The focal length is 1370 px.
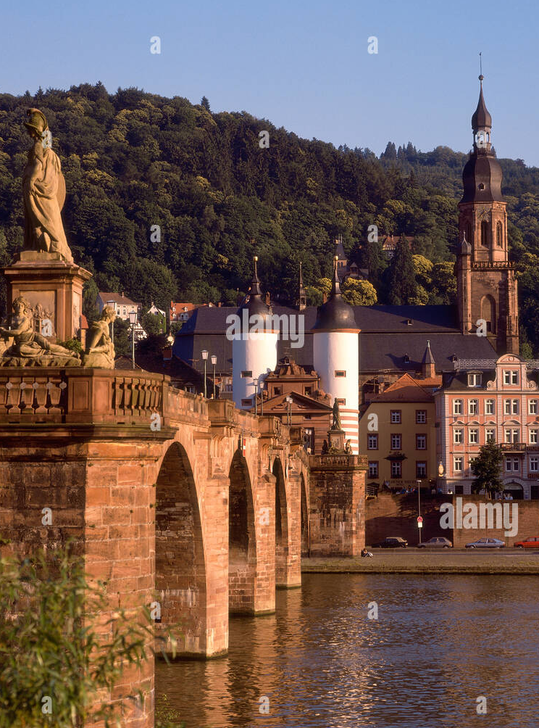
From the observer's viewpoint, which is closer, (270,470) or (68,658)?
(68,658)

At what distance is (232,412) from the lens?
44873 millimetres

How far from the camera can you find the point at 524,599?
65.0 m

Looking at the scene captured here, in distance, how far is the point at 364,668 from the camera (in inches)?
1697

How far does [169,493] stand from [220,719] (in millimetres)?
8579

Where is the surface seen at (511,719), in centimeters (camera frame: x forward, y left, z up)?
(3478, -616, -903)

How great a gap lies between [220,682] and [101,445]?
18.5m

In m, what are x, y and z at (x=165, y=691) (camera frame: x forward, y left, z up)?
(36.38, 2.76, -8.70)

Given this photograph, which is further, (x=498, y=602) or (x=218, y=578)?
(x=498, y=602)

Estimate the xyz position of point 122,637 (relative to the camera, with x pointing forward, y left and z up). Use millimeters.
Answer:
(13123, 1415, -2617)

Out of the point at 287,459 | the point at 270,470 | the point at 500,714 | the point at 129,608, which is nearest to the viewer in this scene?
the point at 129,608

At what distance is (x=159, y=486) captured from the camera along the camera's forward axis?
39837 millimetres

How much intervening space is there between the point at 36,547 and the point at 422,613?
39.4m

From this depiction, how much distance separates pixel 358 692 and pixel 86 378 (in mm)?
20337

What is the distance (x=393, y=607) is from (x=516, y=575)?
793 inches

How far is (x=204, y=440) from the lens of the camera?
41.5 meters

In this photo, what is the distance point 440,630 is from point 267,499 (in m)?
9.08

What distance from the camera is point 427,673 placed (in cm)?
4215

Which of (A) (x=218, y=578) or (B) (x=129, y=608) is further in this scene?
(A) (x=218, y=578)

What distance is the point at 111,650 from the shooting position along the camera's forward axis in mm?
13045

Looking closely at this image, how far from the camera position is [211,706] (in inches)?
1366

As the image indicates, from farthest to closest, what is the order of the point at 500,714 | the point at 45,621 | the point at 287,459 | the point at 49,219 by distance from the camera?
the point at 287,459
the point at 500,714
the point at 49,219
the point at 45,621

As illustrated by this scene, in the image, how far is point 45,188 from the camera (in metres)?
26.2
